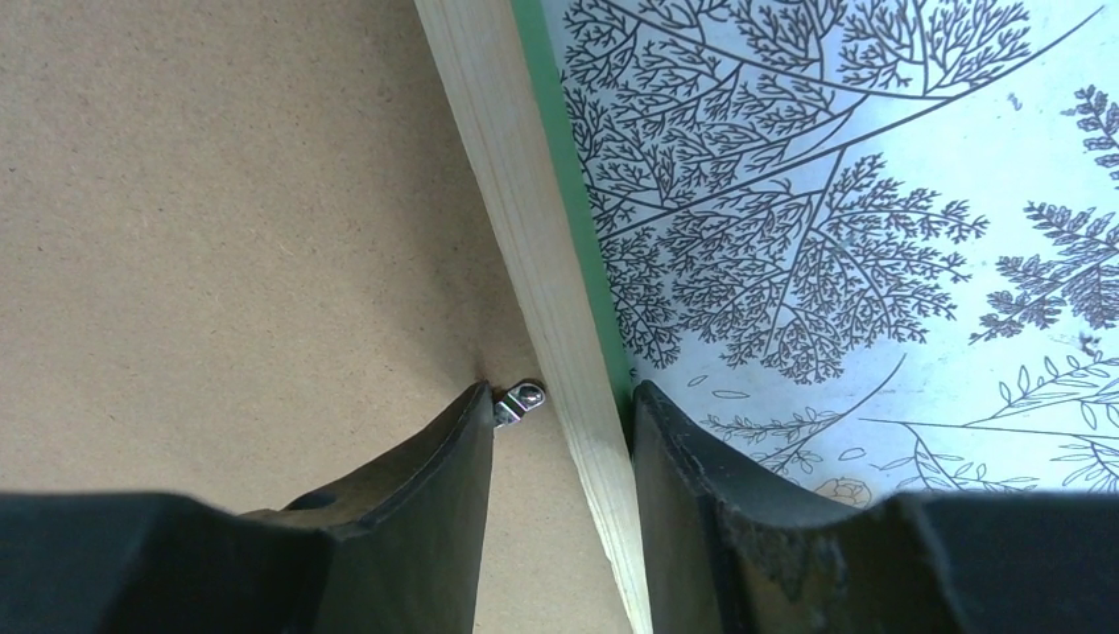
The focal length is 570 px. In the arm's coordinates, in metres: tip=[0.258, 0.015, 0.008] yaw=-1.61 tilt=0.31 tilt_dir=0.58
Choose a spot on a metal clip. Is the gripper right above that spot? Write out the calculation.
Metal clip: at (519, 396)
Spot straight below the gripper: (561, 393)
Gap right in the picture: about -0.014 m
Gap up in the picture: about -0.008 m
Picture right, in the arm's axes = (cos(yaw), sin(yaw)) = (cos(-1.61), sin(-1.61)) = (-0.039, -0.999)
Picture up, in the arm's axes = (-sin(yaw), cos(yaw)) = (0.999, -0.039)
Move = gap right * picture right + gap up * picture up = -0.014 * (-0.039, -0.999) + (-0.008) * (0.999, -0.039) = (-0.007, 0.014) m
New position = tip + move = (0.258, 0.015) + (-0.007, 0.014) = (0.251, 0.029) m
Length of the move = sqrt((-0.007)^2 + 0.014^2) = 0.016 m
Lined up (within 0.02 m)? 0.016 < 0.02, so yes
